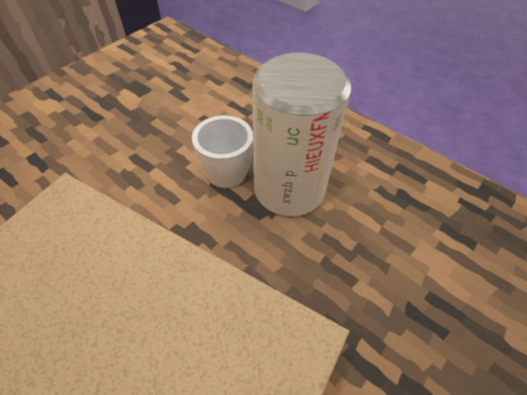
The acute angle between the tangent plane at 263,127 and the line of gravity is 0 deg.
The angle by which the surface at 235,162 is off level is 88 deg.
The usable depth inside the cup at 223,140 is 1.7 inches.
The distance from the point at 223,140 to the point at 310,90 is 5.2 inches.
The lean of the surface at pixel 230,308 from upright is 90 deg.
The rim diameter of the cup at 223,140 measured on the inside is 1.7 inches.
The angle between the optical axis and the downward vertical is 37 deg.
